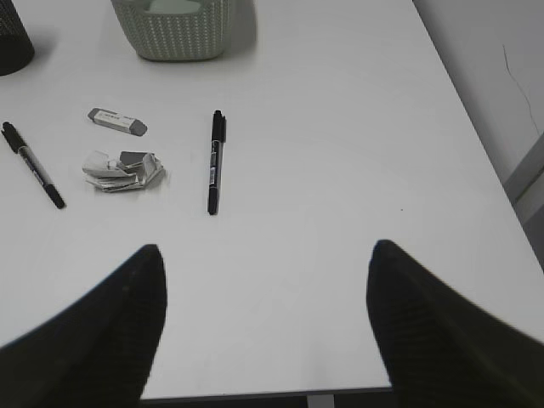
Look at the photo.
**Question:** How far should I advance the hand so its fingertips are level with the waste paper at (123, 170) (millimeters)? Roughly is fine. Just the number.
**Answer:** 267

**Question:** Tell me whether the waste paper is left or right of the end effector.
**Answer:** left

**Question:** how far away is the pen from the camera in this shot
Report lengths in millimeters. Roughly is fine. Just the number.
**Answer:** 426

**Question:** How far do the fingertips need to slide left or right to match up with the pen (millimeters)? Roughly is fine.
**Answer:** left by 52

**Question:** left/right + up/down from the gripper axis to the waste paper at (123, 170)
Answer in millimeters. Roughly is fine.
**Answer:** left by 132, then down by 73

